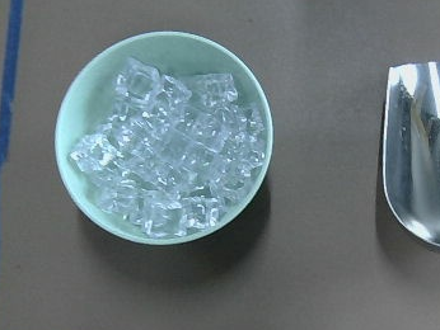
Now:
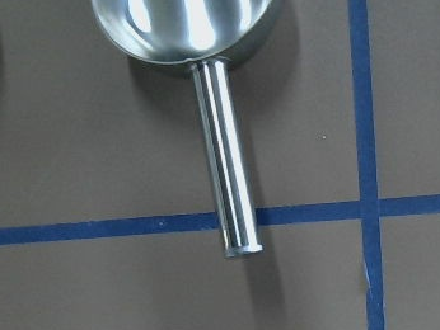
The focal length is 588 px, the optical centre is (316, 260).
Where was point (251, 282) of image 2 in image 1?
out of view
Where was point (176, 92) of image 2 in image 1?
[411, 254]
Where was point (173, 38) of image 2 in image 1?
[439, 224]
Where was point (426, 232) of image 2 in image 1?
out of view
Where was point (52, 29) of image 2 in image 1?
[316, 194]
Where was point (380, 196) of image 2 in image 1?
out of view
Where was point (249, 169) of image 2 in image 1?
out of view
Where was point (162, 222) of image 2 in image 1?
out of view
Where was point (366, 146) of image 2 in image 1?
out of view
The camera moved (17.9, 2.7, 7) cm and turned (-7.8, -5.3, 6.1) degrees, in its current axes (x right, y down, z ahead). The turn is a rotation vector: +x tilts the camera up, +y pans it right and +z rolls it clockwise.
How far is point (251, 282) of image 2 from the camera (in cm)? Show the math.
Same point in image 1: out of view, so can't triangulate
Estimated depth ~ 33.2 cm
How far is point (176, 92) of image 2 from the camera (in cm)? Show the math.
Same point in image 1: (411, 254)
Lens distortion: small
With the camera's turn undone = (411, 254) rotated by (7.8, 5.3, -6.1) degrees = (464, 159)
Disparity in x = 464 - 176 = 288 px
Pixels from centre = 464 - 316 = 148 px
Depth = (focal length * move right - pixels from centre * move ahead) / disparity = (588 * 17.9 - 148 * 7) / 288 = (10525.2 - 1036) / 288 = 9489.2 / 288 = 32.9 cm
